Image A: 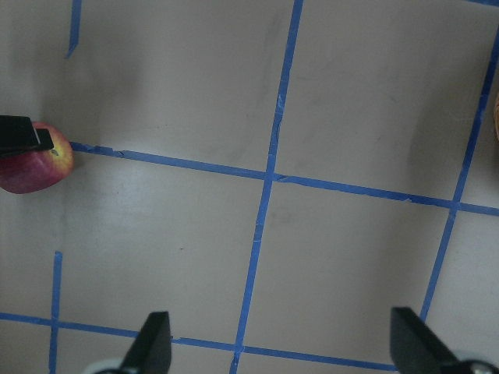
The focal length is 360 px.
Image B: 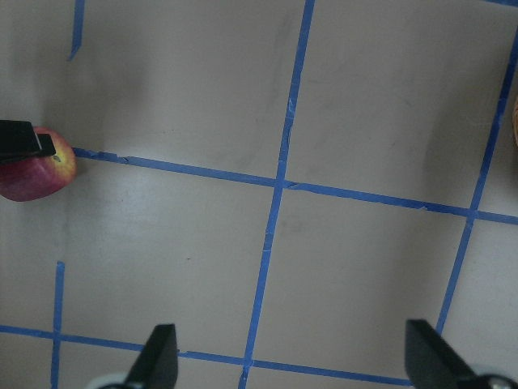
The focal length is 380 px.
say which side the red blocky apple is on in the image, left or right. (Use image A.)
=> Left.
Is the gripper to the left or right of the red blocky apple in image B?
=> Right.
